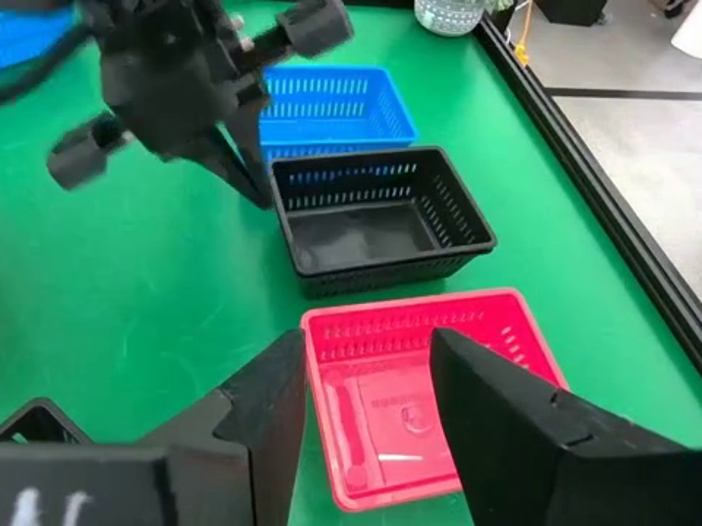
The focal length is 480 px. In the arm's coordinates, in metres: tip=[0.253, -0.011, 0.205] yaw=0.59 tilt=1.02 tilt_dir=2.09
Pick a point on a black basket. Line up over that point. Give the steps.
Black basket: at (383, 224)
Spot straight below the gripper: (298, 516)
Error right in the image ≈ 0.065 m
Error up in the image ≈ 0.228 m
Image right, in the arm's axes = (cos(yaw), sin(yaw)) = (cos(0.59), sin(0.59)) = (0.831, 0.556)
Image up, in the arm's axes = (-sin(yaw), cos(yaw)) = (-0.556, 0.831)
Move = error right × image right + error up × image up = 0.065 × (0.831, 0.556) + 0.228 × (-0.556, 0.831) = (-0.073, 0.226) m
New position = tip + move = (0.253, -0.011) + (-0.073, 0.226) = (0.180, 0.215) m
Length of the move = √((-0.073)² + 0.226²) = 0.237 m
Lined up already (within 0.02 m)? 0.237 ≥ 0.02, so no
